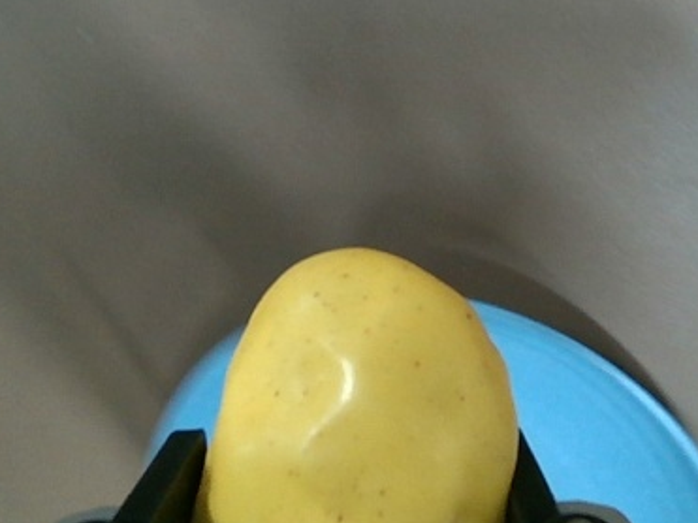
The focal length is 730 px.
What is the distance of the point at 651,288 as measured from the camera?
21.1cm

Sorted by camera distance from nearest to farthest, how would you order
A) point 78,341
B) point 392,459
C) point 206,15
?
1. point 392,459
2. point 206,15
3. point 78,341

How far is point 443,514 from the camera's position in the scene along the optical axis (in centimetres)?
13.0

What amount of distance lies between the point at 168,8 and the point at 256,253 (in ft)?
0.289

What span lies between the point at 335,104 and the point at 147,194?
0.079 metres

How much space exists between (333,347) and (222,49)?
0.472 feet

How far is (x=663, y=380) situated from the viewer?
0.711 ft

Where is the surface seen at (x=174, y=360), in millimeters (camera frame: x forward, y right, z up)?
(276, -64, -36)

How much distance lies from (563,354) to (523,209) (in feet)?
0.146

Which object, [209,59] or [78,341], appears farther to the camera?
[78,341]

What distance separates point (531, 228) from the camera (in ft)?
0.720

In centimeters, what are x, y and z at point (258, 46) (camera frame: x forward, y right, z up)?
(23.6, -2.9, 7.1)

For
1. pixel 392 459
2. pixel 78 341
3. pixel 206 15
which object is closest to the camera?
pixel 392 459

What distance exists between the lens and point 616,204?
20.9cm

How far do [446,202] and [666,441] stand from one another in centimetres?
9.5

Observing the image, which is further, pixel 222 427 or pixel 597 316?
pixel 597 316

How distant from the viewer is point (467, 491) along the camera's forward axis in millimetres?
132

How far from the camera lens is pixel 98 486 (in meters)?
0.303

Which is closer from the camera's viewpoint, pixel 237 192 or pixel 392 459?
pixel 392 459

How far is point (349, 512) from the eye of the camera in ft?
0.425

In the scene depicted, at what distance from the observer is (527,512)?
12.4cm

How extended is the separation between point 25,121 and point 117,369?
0.099 meters

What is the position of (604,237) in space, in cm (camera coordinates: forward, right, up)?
(21.2, 7.6, 0.7)
